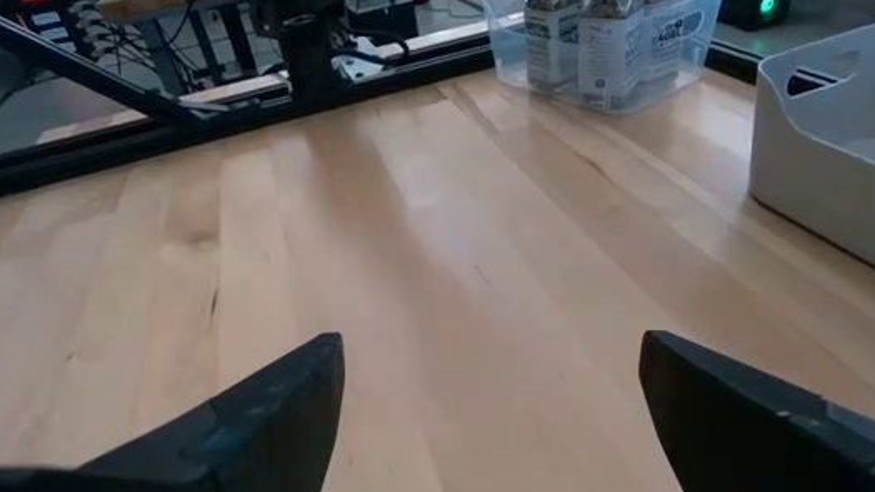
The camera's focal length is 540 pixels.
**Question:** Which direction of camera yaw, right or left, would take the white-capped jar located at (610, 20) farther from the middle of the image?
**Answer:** left

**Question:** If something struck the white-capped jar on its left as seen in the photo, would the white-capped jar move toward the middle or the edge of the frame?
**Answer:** the edge

